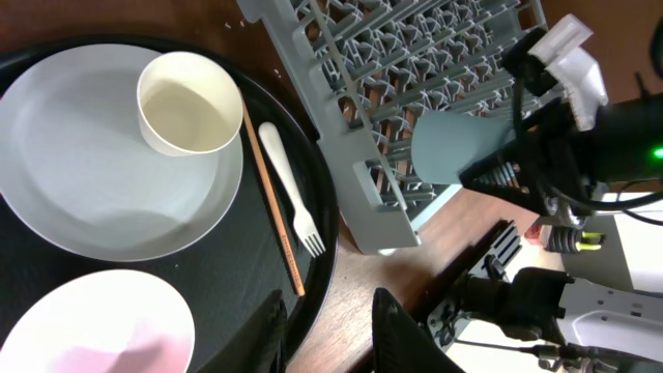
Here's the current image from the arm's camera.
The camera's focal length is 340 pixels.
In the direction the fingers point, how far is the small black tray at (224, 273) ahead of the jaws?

About 19.7 cm.

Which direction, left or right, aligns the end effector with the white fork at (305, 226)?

Left.

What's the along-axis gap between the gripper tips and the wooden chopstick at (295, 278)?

About 22.5 cm.

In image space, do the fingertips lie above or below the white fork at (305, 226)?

Below.

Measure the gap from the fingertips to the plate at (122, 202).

About 27.2 cm.

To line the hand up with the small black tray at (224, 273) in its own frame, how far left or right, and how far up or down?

Left 10.9 cm, down 15.6 cm.

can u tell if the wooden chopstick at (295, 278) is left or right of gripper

Left.

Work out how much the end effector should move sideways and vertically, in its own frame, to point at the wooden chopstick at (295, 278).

Left 4.1 cm, down 18.7 cm.

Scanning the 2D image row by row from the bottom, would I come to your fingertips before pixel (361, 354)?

No.

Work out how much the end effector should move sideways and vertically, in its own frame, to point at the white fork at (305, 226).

Left 3.1 cm, down 13.9 cm.

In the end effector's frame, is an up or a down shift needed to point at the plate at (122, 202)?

Down.

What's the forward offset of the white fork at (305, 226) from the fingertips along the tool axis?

About 25.9 cm.

